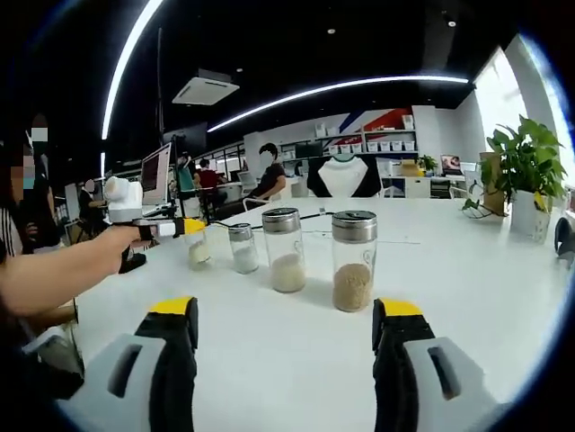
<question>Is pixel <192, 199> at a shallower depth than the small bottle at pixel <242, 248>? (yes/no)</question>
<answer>No.</answer>
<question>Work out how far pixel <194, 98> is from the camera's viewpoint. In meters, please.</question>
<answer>Approximately 2.646 metres.</answer>
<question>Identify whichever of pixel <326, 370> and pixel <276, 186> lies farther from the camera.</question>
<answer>Pixel <276, 186>.</answer>
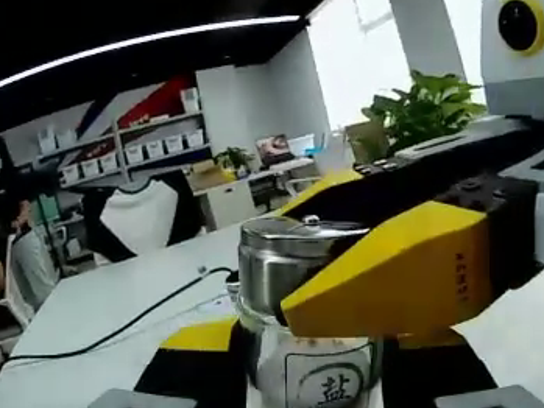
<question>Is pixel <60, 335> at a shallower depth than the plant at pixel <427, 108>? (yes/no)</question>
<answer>Yes.</answer>
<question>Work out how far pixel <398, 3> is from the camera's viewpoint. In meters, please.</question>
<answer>Approximately 2.500 metres.</answer>
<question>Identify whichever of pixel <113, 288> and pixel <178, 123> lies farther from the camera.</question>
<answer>Pixel <178, 123>.</answer>
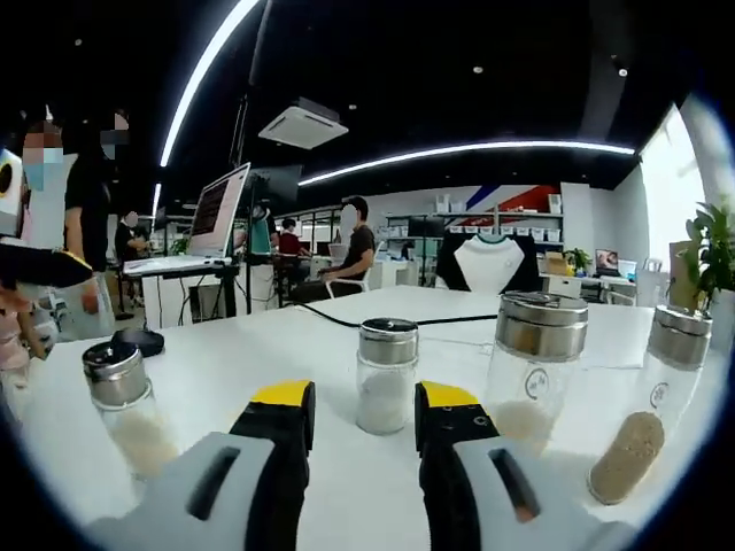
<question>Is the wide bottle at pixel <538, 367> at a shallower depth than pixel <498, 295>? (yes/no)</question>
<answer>Yes.</answer>
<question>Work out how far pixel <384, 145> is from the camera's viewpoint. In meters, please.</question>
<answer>Approximately 3.856 metres.</answer>
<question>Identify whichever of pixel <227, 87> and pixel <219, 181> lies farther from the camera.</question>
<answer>Pixel <227, 87>.</answer>
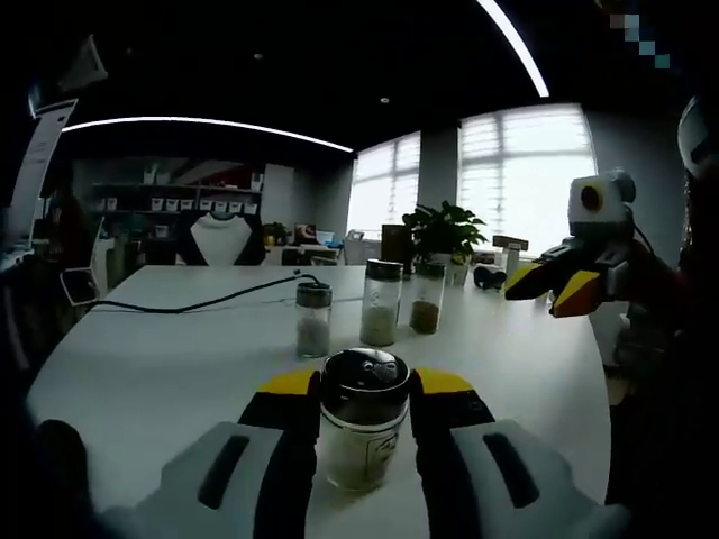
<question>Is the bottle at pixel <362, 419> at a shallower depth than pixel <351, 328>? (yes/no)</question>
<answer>Yes.</answer>
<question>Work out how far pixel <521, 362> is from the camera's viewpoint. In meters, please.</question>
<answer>Approximately 0.277 metres.</answer>
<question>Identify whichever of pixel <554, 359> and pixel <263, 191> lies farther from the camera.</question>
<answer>Pixel <263, 191>.</answer>
